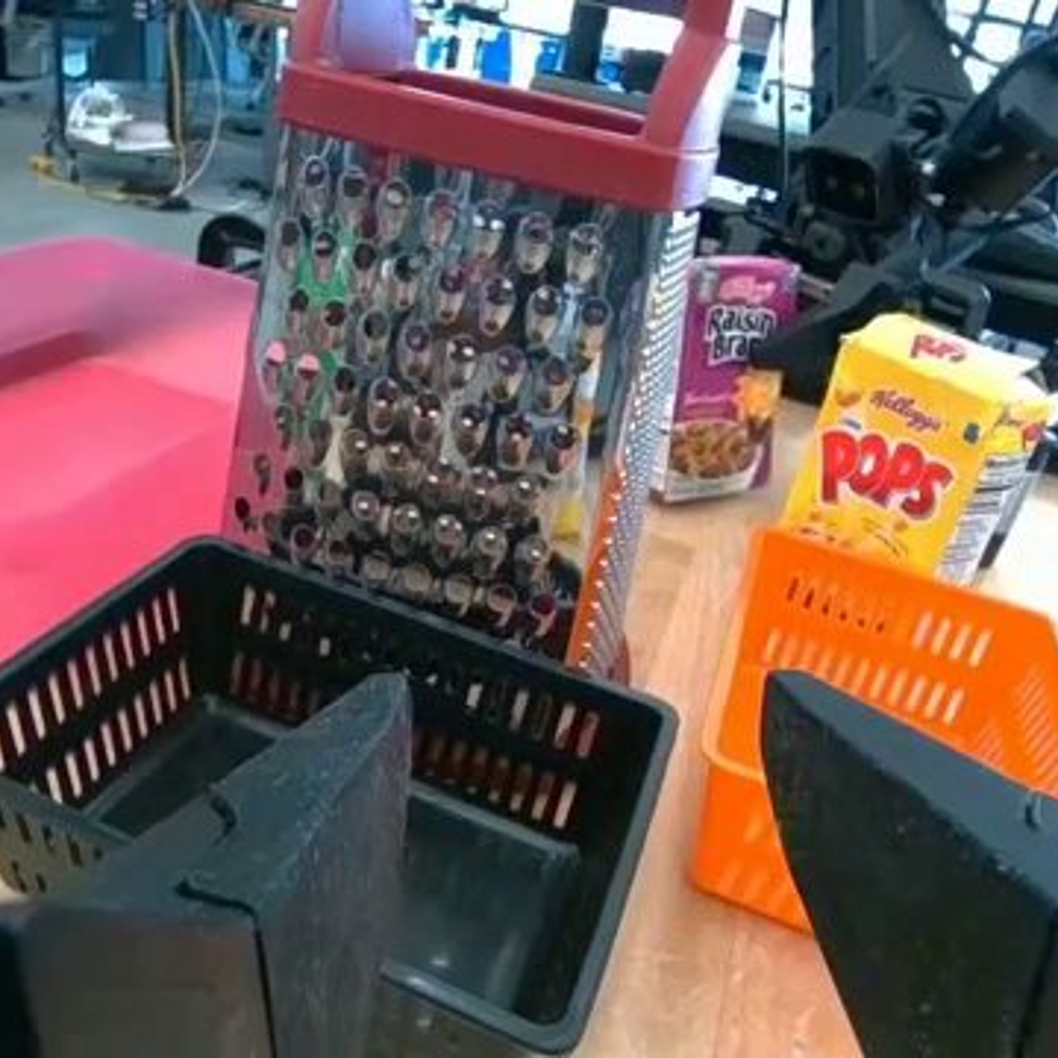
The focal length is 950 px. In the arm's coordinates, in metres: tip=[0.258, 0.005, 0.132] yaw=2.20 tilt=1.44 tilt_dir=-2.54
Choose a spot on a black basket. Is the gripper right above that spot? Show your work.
Black basket: at (492, 886)
Going straight down, the gripper lands: below the picture
Offset right in the picture ≈ 0.019 m
Offset up in the picture ≈ 0.105 m
Picture right, in the arm's axes = (cos(yaw), sin(yaw)) = (cos(2.20), sin(2.20)) = (-0.589, 0.808)
Picture up, in the arm's axes = (-sin(yaw), cos(yaw)) = (-0.808, -0.589)
Move = offset right * picture right + offset up * picture up = 0.019 * (-0.589, 0.808) + 0.105 * (-0.808, -0.589) = (-0.096, -0.046) m
Goal = tip + move = (0.258, 0.005) + (-0.096, -0.046) = (0.162, -0.041) m
Distance to move = sqrt((-0.096)^2 + (-0.046)^2) = 0.106 m
Lined up (within 0.02 m)? 0.106 >= 0.02, so no
